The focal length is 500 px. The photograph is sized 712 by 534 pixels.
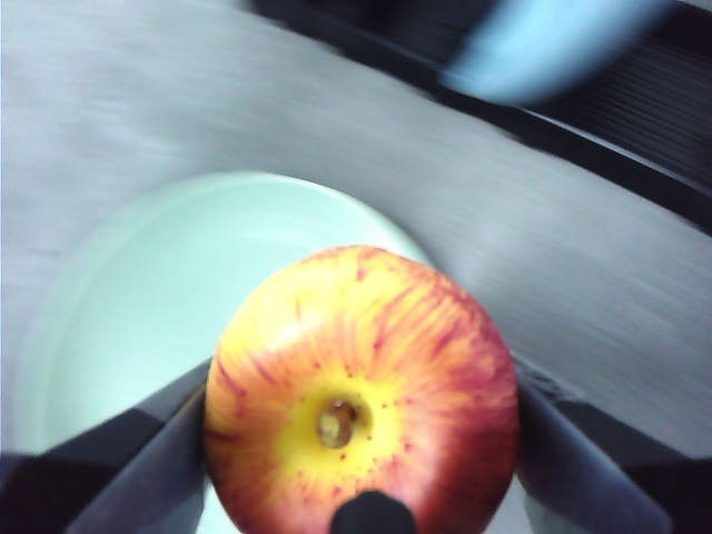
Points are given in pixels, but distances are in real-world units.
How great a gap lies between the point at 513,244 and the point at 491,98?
0.249 feet

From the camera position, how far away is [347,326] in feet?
0.294

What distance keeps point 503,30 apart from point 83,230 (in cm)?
25.4

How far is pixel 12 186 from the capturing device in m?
0.317

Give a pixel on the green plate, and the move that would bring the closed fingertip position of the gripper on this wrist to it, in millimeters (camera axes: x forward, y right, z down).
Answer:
(156, 300), offset (141, -114, -6)

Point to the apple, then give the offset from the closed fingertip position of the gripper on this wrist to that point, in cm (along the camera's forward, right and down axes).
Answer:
(362,389), offset (-4.3, 0.0, -0.3)

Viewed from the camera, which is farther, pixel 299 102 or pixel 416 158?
pixel 299 102

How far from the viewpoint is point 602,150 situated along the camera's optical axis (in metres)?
0.256

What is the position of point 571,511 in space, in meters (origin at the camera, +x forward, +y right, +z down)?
(0.093, 0.038, 0.045)

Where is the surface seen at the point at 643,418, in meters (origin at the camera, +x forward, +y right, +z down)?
(0.224, 0.124, 0.068)

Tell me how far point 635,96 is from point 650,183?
0.058m

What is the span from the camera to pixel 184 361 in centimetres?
26.1

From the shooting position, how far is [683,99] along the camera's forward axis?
0.901ft

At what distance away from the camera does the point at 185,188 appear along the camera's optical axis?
0.301 meters

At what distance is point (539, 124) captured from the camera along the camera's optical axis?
267mm

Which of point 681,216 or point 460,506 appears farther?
point 681,216

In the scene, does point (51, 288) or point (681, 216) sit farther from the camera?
point (51, 288)

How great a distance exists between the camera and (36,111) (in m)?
0.338

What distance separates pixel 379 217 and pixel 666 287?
146 mm
